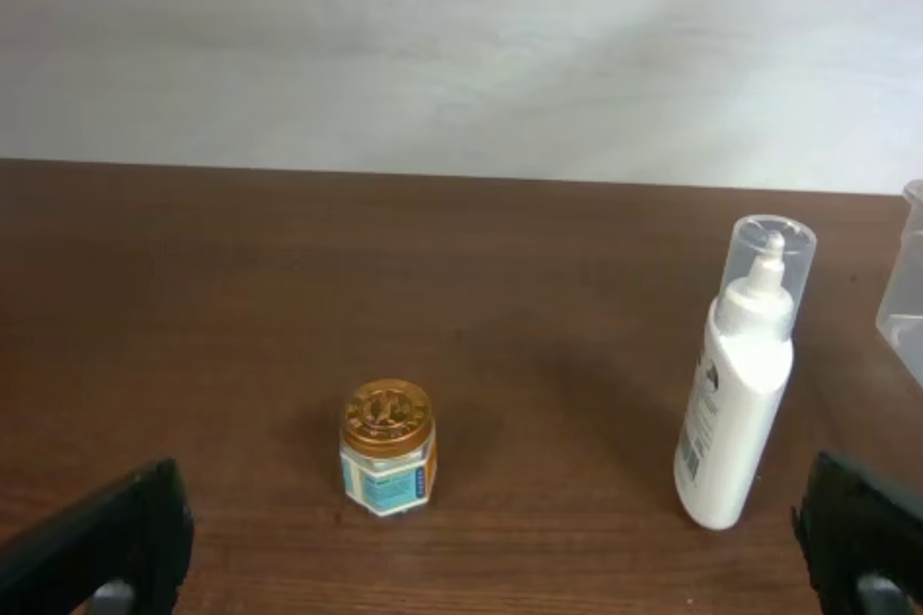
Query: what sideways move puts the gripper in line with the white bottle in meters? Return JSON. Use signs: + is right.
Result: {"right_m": 0.093}
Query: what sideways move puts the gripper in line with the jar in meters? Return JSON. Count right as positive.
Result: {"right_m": -0.047}
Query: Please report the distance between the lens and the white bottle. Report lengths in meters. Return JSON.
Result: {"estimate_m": 0.239}
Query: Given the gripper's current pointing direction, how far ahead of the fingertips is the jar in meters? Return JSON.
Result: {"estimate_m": 0.133}
